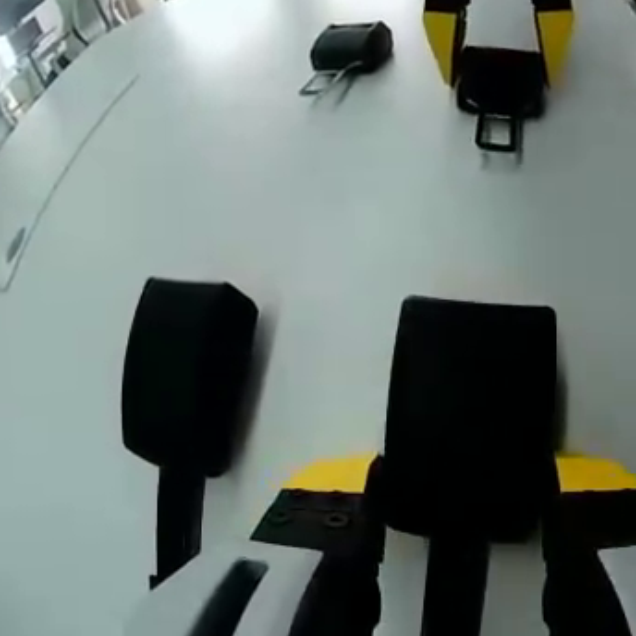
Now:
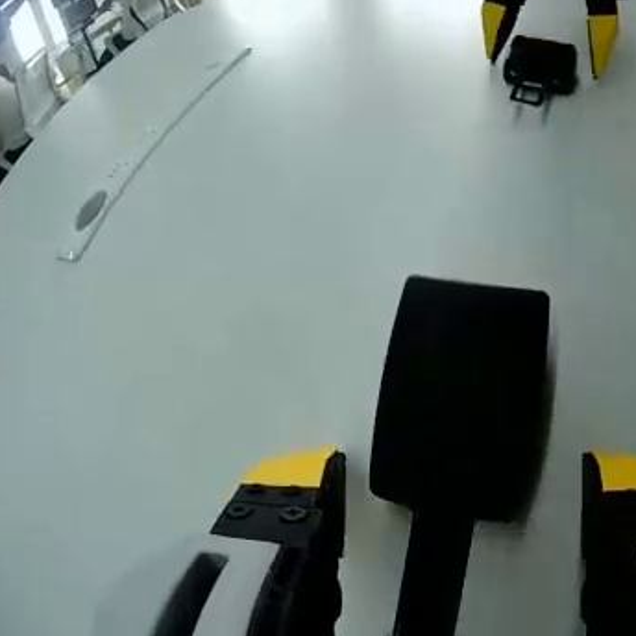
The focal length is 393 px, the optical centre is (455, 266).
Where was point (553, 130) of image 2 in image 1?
[349, 101]
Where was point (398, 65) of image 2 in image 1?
[241, 64]
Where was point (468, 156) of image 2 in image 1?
[263, 141]
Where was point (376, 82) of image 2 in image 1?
[218, 84]
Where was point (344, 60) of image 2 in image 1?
[204, 67]
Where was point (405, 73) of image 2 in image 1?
[244, 71]
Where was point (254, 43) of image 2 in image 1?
[146, 60]
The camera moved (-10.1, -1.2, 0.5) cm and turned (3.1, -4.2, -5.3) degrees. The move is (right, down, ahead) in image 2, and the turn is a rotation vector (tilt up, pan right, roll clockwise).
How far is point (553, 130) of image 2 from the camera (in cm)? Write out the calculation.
Same point in image 1: (349, 101)
Lens distortion: too large to triangulate
Depth by eye ≈ 22.8 cm
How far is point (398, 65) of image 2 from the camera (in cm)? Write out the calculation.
Same point in image 1: (241, 64)
Lens distortion: too large to triangulate
Depth by eye ≈ 28.5 cm
